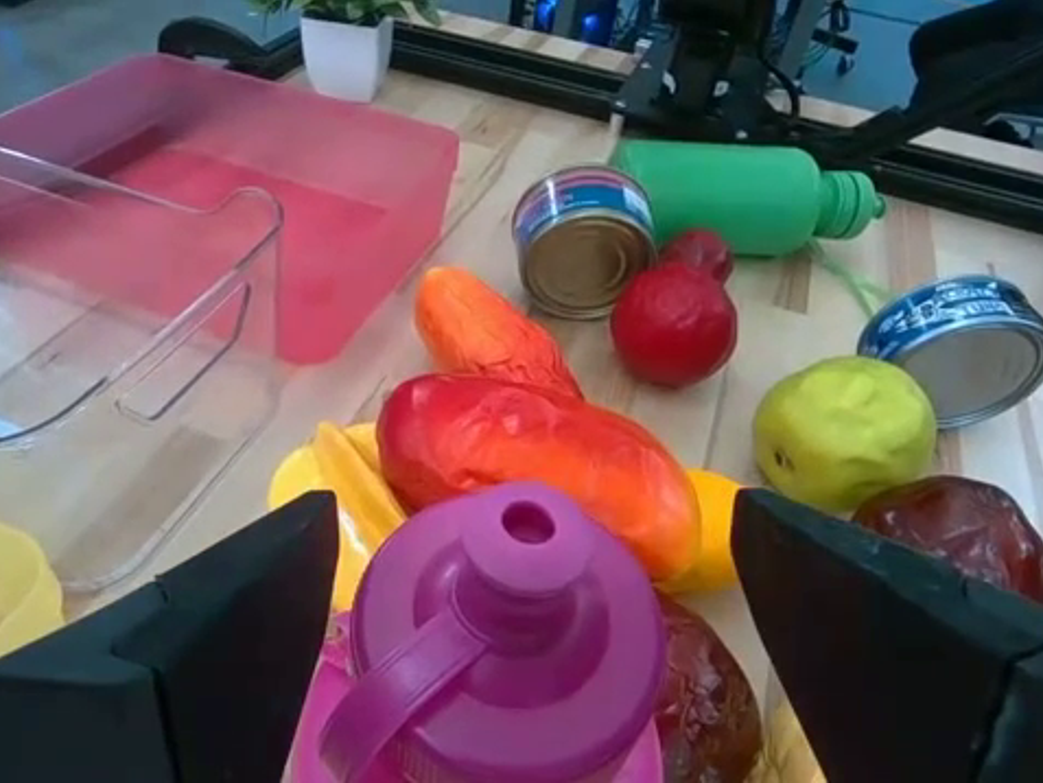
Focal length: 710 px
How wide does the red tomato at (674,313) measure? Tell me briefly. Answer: Somewhere near 65mm.
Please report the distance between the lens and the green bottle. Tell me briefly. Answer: 459mm or so.
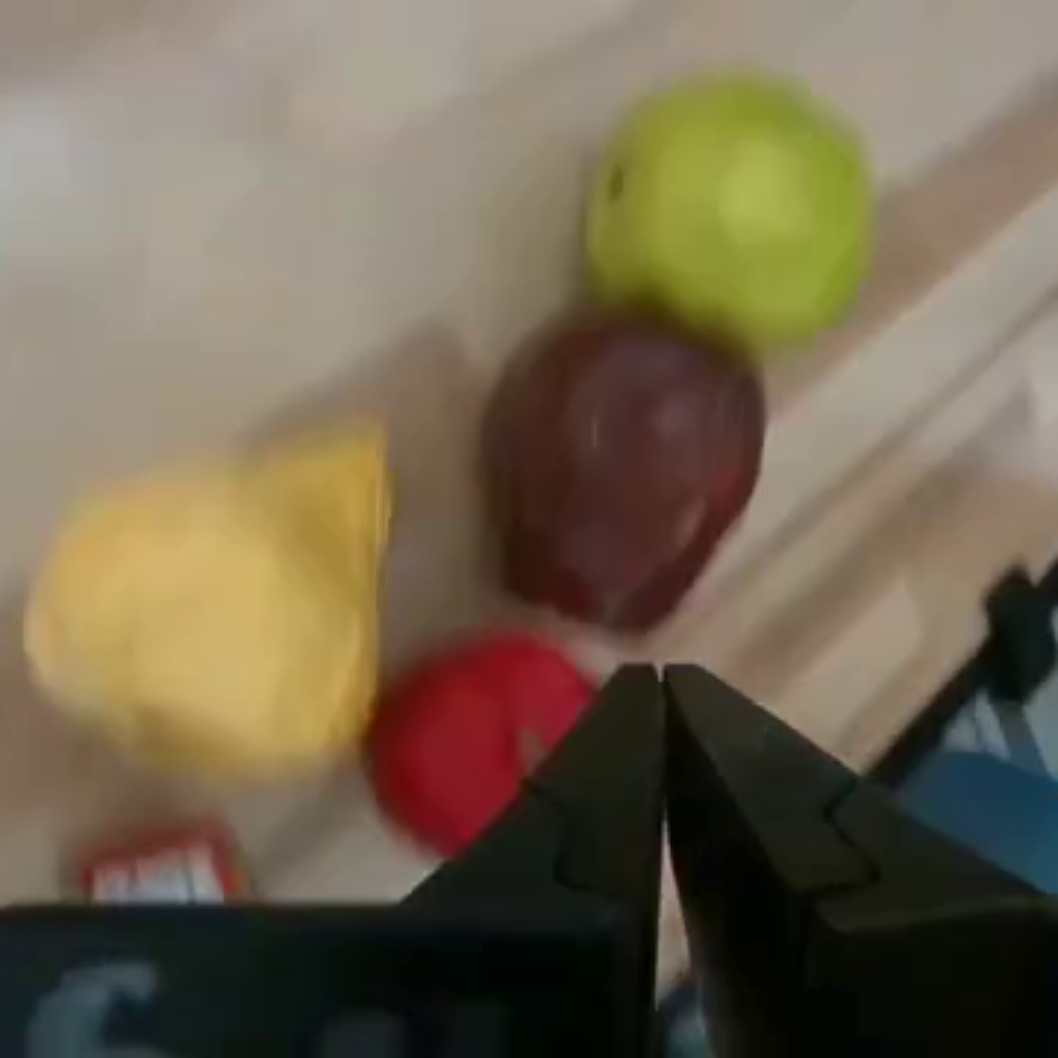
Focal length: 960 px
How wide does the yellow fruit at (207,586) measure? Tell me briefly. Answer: Somewhere near 67mm.
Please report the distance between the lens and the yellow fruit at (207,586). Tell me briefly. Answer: 176mm or so.
